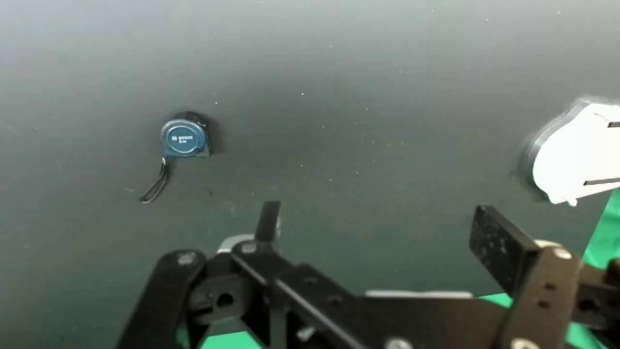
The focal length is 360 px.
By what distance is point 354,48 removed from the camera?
490 millimetres

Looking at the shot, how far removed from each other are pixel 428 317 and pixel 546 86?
61.7 cm

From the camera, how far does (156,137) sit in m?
0.507

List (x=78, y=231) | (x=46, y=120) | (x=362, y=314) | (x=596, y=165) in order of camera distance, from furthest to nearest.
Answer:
(x=596, y=165), (x=78, y=231), (x=46, y=120), (x=362, y=314)

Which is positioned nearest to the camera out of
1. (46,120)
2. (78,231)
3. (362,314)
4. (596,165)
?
(362,314)

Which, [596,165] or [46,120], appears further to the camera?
[596,165]

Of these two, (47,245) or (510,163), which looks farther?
(510,163)

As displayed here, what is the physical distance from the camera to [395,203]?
2.073 ft

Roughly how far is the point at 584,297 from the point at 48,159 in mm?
599

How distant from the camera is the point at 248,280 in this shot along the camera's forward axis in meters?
0.108

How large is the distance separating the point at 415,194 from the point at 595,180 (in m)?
0.330

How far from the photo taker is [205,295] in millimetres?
110

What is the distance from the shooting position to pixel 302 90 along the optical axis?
50.6 cm

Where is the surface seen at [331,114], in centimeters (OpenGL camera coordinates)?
(2.9, 9.2, -53.1)

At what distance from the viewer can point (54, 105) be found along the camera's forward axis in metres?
0.465

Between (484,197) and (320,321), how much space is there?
0.661 m

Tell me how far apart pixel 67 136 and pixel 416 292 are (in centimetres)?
69.0

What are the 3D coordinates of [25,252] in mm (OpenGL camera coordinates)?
(-453, -121, -563)

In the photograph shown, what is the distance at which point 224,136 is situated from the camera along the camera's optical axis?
52.2 cm

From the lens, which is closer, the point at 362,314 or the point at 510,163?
the point at 362,314

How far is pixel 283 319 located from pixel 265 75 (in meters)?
0.433

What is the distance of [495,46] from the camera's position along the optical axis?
521 mm

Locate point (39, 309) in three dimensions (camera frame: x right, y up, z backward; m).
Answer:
(-0.475, -0.233, -0.622)
